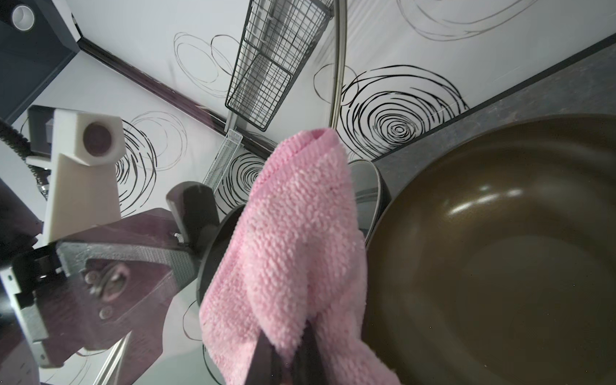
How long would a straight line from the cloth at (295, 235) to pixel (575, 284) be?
Approximately 0.299 meters.

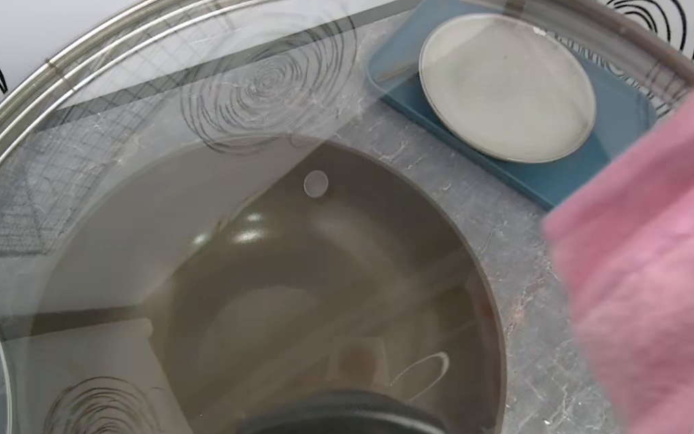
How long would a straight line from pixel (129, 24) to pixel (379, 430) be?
Approximately 0.144 meters.

